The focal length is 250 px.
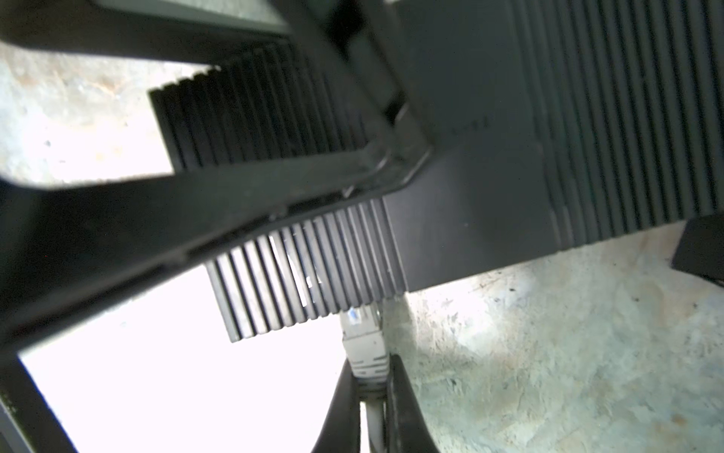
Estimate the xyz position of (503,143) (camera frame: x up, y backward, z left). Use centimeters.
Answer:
(1.8, -6.4, -3.3)

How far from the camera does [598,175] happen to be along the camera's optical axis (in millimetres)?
62

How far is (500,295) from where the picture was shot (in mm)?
91

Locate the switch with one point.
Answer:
(470, 219)

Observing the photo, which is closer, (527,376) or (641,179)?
(641,179)

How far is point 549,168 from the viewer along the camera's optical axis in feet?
0.208

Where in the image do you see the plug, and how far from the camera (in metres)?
(364, 336), 0.079 metres

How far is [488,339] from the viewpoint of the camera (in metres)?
0.093

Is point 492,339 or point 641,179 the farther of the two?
point 492,339

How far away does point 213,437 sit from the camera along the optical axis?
0.346 ft

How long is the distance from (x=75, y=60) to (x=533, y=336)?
188 millimetres

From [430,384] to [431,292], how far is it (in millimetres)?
34

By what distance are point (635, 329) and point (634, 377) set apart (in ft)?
0.057

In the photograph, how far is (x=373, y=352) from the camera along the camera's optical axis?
79mm

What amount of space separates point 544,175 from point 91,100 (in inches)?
5.94

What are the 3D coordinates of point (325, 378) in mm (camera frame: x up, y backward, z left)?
(-57, -99, 18)

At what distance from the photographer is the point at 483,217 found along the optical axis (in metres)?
0.065

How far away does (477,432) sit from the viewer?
0.098m

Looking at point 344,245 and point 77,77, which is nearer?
point 344,245
